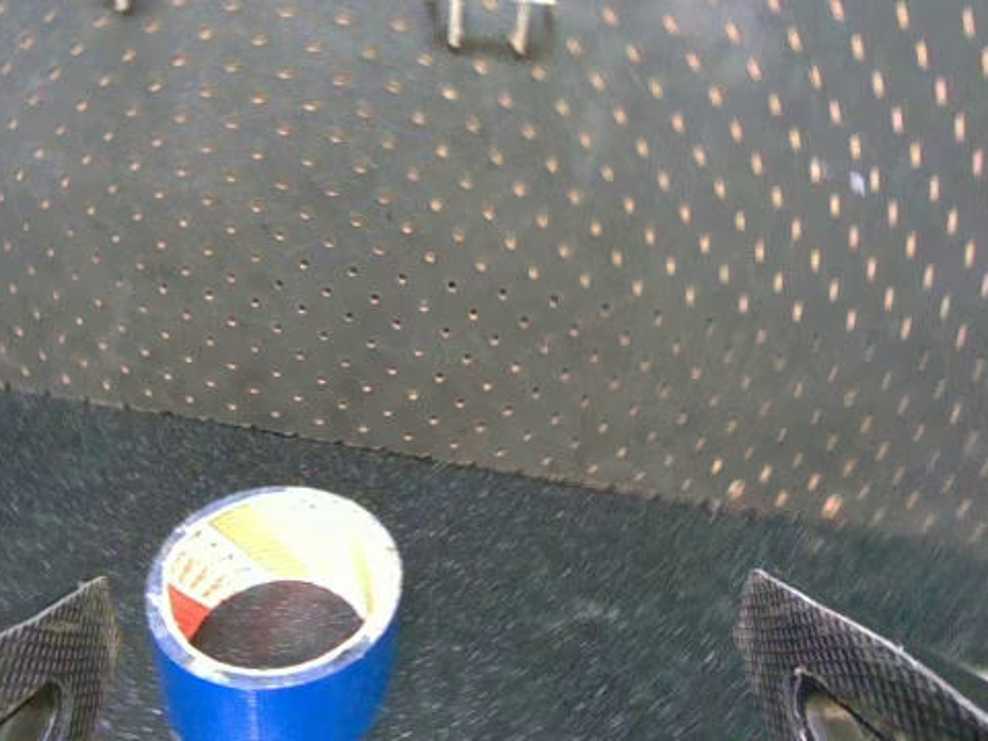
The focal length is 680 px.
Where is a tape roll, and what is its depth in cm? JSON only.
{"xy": [289, 538], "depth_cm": 27.9}
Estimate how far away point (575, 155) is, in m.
0.302
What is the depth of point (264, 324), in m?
0.363
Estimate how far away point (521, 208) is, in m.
0.316
